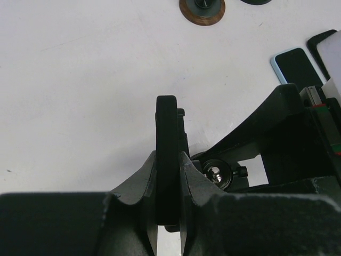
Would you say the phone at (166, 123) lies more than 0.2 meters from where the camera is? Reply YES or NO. NO
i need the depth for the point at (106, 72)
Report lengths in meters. 0.365 meters
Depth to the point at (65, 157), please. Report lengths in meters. 0.327 meters
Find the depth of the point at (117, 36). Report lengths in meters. 0.383 meters
